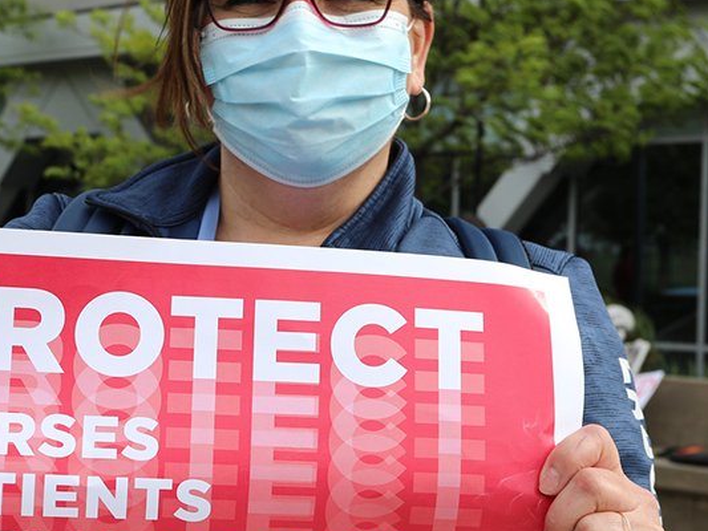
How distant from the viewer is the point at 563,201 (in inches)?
599

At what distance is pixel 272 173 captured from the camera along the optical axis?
1.70 metres

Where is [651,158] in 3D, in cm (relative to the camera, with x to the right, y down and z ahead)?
(315, -114, 1445)

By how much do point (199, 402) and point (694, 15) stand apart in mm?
12619

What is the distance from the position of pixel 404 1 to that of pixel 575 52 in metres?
7.50

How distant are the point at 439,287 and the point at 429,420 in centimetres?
15

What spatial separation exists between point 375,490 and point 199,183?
1.82ft

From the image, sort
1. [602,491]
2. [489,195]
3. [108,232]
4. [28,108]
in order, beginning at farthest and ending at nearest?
[489,195] → [28,108] → [108,232] → [602,491]

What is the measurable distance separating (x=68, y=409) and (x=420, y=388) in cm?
38

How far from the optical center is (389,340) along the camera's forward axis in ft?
4.77

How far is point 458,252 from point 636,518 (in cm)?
46

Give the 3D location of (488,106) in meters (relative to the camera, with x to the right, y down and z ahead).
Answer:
(0.89, -1.06, 8.99)

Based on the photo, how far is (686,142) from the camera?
14170mm

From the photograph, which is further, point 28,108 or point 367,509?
point 28,108

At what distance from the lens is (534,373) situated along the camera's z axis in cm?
145

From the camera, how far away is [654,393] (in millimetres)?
8596

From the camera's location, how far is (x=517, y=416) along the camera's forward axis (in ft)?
4.71

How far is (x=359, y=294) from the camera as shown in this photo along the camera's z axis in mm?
1460

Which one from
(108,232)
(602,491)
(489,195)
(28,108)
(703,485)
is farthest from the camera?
(489,195)

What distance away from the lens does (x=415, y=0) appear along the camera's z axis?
1.83 m

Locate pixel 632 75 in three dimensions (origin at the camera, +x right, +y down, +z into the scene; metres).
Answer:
(1.89, -1.30, 9.26)

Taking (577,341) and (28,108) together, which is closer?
(577,341)

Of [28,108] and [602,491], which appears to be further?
[28,108]
